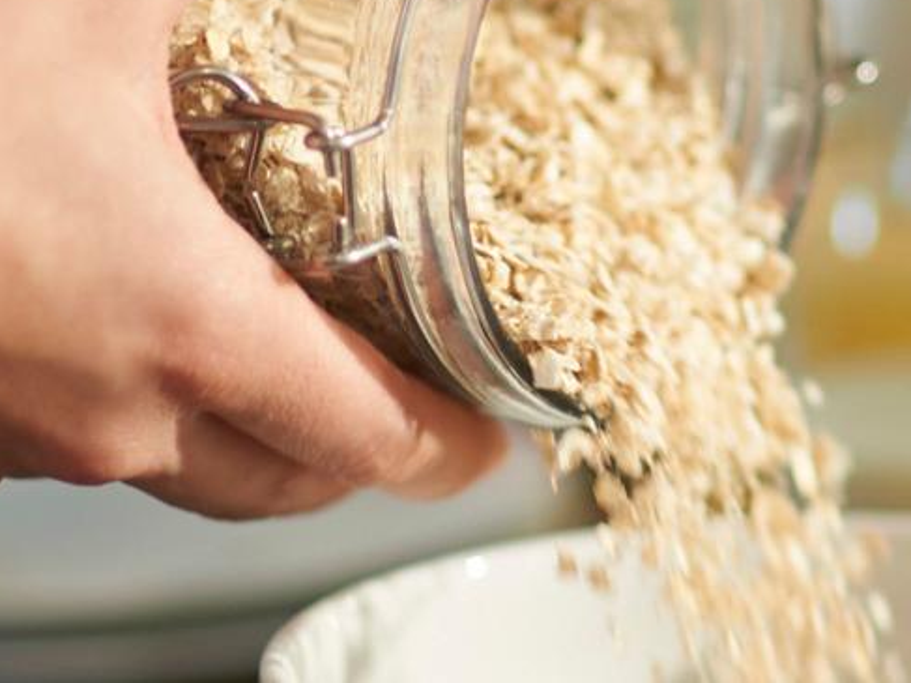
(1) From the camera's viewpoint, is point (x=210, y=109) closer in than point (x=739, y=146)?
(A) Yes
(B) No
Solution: A
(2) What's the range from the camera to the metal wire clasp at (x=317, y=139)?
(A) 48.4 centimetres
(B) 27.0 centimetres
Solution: A
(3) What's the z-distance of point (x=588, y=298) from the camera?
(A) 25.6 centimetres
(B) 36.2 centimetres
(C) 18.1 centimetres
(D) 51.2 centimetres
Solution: D
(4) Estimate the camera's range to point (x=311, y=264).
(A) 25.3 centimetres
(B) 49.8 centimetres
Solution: B
